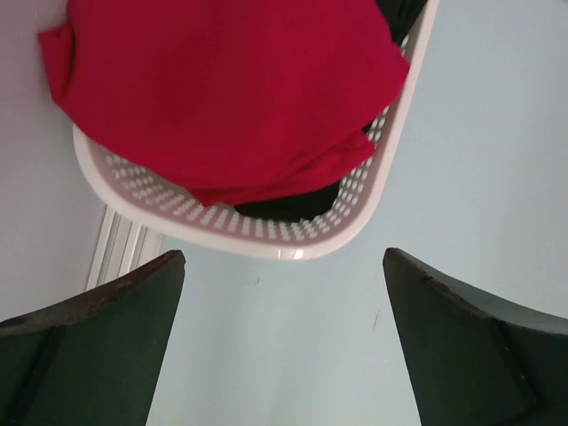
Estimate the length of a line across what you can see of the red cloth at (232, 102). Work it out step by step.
Actual size ≈ 23.6 cm
Opposite edges: (55, 102), (391, 102)
Size in pixels = 391 - 55 = 336 px
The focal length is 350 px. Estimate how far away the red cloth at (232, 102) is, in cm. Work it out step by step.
Depth = focal length · actual size / size in pixels = 350 · 23.6 / 336 = 24.6 cm
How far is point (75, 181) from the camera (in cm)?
30.8
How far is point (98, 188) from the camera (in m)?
0.257
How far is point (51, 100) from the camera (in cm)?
24.3
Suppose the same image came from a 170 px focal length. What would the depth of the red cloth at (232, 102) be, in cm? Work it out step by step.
Depth = focal length · actual size / size in pixels = 170 · 23.6 / 336 = 11.9 cm
